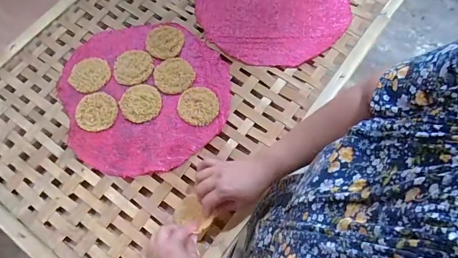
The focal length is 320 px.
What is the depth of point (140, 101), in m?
0.615
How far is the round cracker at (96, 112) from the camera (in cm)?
61.1
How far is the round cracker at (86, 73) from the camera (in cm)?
64.2
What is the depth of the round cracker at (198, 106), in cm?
61.7
